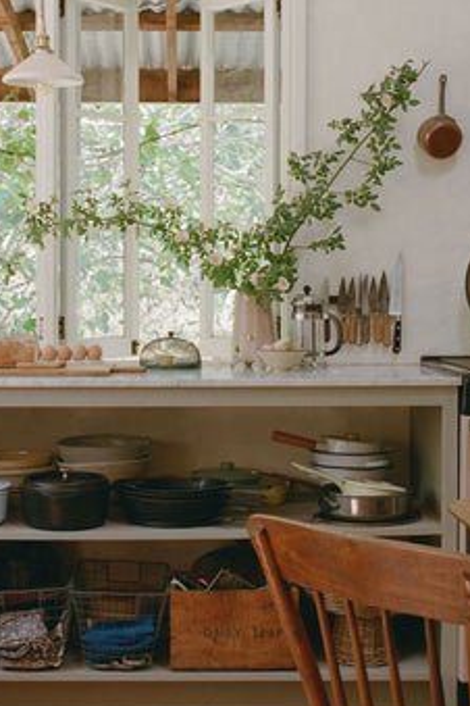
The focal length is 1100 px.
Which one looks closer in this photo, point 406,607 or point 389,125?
point 406,607

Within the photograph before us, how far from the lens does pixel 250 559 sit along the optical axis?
12.5ft

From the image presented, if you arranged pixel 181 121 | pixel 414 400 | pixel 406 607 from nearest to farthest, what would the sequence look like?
pixel 406 607 → pixel 414 400 → pixel 181 121

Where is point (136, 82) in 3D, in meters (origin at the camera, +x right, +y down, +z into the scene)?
(-0.37, -1.02, 4.08)

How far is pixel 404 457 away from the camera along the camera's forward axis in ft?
13.3

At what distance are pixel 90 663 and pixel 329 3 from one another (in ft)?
7.94

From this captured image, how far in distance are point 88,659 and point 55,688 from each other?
0.17 m

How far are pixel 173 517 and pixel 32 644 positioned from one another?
0.58 metres

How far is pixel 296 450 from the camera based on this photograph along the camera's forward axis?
407 cm

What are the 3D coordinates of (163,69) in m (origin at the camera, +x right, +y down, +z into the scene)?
(-0.36, -1.41, 5.39)

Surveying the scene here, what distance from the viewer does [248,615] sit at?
347 cm

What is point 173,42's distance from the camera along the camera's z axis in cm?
498

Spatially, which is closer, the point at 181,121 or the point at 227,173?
the point at 227,173

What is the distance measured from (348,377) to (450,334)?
75cm

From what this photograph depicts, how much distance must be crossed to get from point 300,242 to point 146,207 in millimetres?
578

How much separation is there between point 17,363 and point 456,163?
1.72 meters

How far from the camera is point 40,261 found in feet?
13.0

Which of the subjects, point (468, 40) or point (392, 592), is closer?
point (392, 592)

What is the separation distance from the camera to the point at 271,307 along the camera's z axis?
155 inches

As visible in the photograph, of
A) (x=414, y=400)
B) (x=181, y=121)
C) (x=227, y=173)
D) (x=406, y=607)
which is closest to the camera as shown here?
(x=406, y=607)

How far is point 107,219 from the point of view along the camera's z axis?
12.6 feet

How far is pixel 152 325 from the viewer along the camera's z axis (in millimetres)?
4457

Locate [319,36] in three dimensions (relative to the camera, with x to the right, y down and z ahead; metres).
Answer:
(0.31, -1.15, 3.97)
